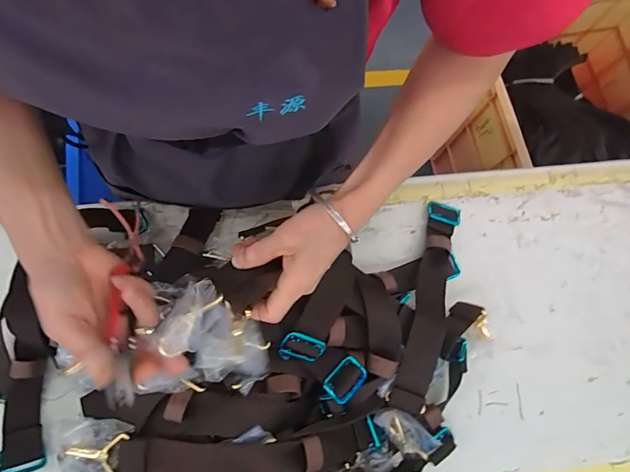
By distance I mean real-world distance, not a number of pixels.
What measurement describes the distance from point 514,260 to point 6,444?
2.074ft

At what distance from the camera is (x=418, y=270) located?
471 millimetres

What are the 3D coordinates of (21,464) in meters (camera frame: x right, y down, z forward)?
(-0.308, 0.240, 0.401)

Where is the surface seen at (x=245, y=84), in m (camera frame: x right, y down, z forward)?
(-0.041, -0.089, 0.224)

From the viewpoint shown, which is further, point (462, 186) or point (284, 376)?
point (462, 186)

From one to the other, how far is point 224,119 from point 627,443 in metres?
0.617

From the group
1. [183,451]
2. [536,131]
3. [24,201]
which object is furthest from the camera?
[536,131]

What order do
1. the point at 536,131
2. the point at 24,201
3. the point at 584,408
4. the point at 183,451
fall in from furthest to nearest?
1. the point at 536,131
2. the point at 584,408
3. the point at 183,451
4. the point at 24,201

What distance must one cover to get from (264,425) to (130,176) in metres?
0.294

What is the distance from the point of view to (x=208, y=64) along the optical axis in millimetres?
206

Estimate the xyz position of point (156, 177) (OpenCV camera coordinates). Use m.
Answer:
(-0.167, -0.062, 0.403)

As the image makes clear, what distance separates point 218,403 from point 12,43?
31.8 cm

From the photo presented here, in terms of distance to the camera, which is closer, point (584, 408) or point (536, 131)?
point (584, 408)

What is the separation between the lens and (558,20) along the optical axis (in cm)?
24.6

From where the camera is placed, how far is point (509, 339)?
49.9cm

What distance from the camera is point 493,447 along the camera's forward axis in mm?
468

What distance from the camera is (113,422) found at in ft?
1.202

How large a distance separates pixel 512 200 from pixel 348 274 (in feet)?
0.932

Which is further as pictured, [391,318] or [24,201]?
[391,318]

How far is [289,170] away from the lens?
1.375 feet

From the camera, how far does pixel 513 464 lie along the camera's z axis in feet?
1.534

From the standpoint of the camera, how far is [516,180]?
54.2 centimetres

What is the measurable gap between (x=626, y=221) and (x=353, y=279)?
423 mm
